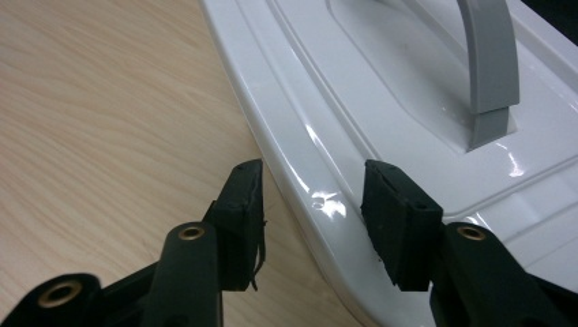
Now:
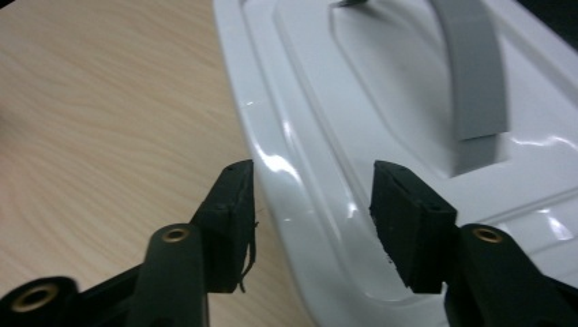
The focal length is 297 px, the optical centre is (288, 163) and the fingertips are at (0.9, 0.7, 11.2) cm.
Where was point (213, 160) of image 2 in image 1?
[192, 143]
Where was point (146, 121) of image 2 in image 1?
[120, 99]
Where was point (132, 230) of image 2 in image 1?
[102, 215]
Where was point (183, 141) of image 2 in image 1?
[160, 121]
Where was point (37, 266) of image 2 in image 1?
out of view
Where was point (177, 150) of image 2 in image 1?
[154, 131]
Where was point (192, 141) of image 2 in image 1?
[170, 122]
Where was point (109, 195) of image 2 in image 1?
[77, 176]
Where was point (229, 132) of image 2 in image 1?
[210, 116]
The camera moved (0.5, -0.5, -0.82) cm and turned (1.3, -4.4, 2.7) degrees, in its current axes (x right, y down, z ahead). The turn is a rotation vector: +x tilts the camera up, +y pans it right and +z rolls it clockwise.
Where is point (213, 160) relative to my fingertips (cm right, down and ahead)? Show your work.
Match in image 1: (192, 143)
Lens distortion: small
With the camera's turn undone = (192, 143) rotated by (-1.3, 4.4, -2.7) degrees = (216, 154)
Parallax in y = 154 − 160 = -6 px, too small to triangulate
Depth by eye ≈ 28.2 cm
Right of the camera = (x − centre x) × depth / focal length = (213 − 288) × 28.2 / 297 = -7.1 cm
Down from the camera = (y − centre y) × depth / focal length = (160 − 163) × 28.2 / 297 = -0.3 cm
From the fingertips = (right, down, depth) − fingertips = (-7.1, -0.3, 28.2) − (0.9, 0.7, 11.2) = (-8.0, -1.0, 17.0) cm
Between the fingers? no
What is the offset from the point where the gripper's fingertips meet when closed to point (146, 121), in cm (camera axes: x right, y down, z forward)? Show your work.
Match in image 1: (120, 99)
Lens distortion: small
With the camera's turn undone = (120, 99) rotated by (-1.3, 4.4, -2.7) degrees = (147, 115)
Parallax in y = 115 − 121 = -6 px, too small to triangulate
Depth by eye ≈ 30.8 cm
Right of the camera = (x − centre x) × depth / focal length = (146 − 288) × 30.8 / 297 = -14.7 cm
Down from the camera = (y − centre y) × depth / focal length = (121 − 163) × 30.8 / 297 = -4.4 cm
From the fingertips = (right, down, depth) − fingertips = (-14.7, -4.4, 30.8) − (0.9, 0.7, 11.2) = (-15.6, -5.1, 19.6) cm
Between the fingers? no
